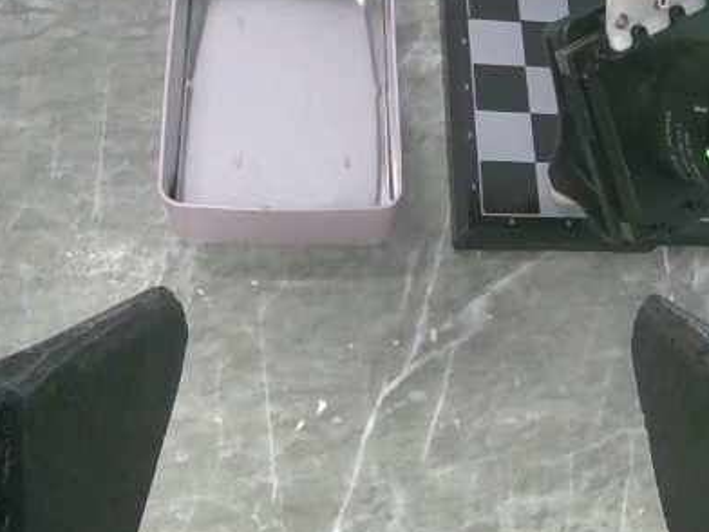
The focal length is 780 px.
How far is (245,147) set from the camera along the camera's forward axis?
435 millimetres

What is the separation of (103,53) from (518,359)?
11.22 inches

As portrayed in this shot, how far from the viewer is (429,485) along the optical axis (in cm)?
38.4

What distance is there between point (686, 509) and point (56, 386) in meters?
0.090

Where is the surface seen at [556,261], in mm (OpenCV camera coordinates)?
(113, -3, 427)

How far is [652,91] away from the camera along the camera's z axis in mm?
281

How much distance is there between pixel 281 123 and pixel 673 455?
0.352 meters

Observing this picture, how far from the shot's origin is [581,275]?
0.425m

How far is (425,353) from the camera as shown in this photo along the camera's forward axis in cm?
40.5

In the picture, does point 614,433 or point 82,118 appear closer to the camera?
point 614,433

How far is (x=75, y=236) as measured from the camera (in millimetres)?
412

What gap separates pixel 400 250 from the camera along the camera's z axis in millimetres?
423

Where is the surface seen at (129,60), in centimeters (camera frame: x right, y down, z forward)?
(-12.6, -11.6, 44.8)

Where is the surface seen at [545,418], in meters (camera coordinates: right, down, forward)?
(0.098, 0.078, 0.398)

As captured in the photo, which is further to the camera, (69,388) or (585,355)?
(585,355)

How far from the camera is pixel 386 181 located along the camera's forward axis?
0.432m

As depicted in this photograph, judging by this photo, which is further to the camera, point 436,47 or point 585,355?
point 436,47

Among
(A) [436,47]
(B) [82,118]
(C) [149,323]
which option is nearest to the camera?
(C) [149,323]

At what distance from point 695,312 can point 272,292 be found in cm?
23.3

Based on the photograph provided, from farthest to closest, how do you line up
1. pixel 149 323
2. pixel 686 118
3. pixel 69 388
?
1. pixel 686 118
2. pixel 149 323
3. pixel 69 388

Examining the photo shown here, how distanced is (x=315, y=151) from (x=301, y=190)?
2.6cm

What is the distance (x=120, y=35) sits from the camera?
45.3cm
